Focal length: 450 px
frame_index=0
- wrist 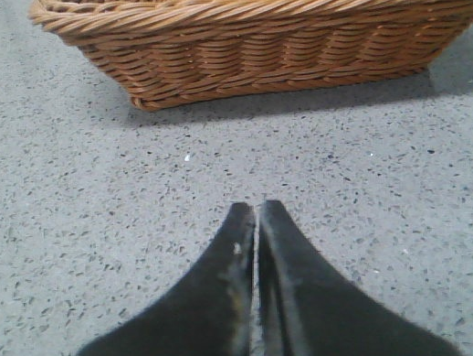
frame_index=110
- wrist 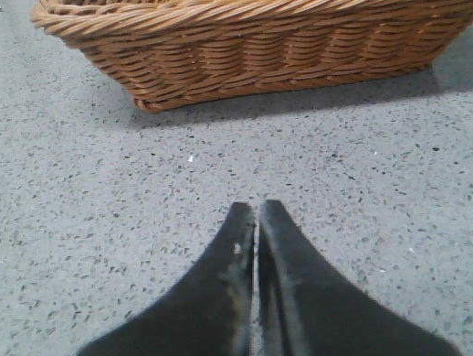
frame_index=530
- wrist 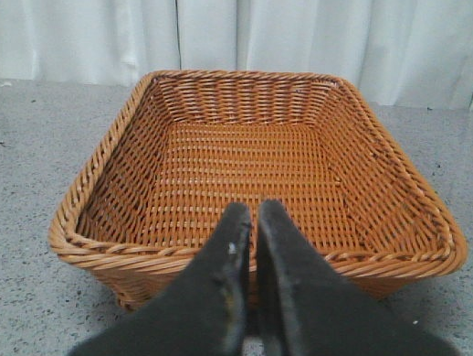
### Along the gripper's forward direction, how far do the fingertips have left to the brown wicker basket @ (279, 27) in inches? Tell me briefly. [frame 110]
About 4.4 inches.

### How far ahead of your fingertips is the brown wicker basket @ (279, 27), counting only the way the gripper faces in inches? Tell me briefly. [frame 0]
Approx. 4.4 inches.

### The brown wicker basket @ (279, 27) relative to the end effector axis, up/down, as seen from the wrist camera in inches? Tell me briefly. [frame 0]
1.6 inches up in the tool frame.

